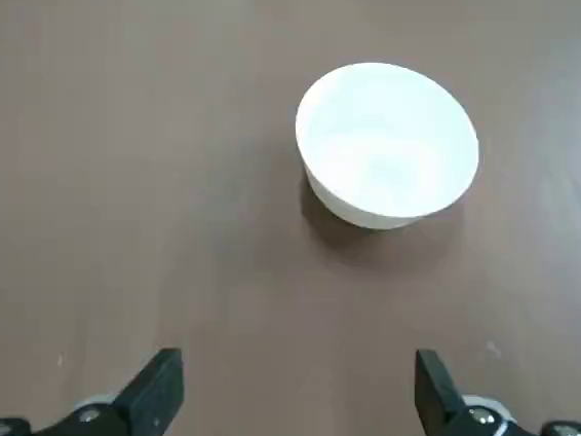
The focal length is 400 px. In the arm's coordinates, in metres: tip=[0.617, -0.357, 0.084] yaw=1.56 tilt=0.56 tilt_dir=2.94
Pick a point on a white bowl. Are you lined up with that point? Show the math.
White bowl: pixel (387, 142)
Going straight down, the gripper lands at: (292, 372)
Error right in the picture: about 0.066 m
Error up in the picture: about 0.163 m
Picture right, in the arm's axes = (cos(yaw), sin(yaw)) = (cos(1.56), sin(1.56)) = (0.011, 1.000)
Picture up, in the arm's axes = (-sin(yaw), cos(yaw)) = (-1.000, 0.011)
Move = error right * picture right + error up * picture up = 0.066 * (0.011, 1.000) + 0.163 * (-1.000, 0.011) = (-0.162, 0.068) m
Target = tip + move = (0.617, -0.357) + (-0.162, 0.068) = (0.455, -0.289) m
Distance to move = sqrt((-0.162)^2 + 0.068^2) = 0.176 m
Lined up (within 0.02 m)? 0.176 >= 0.02, so no
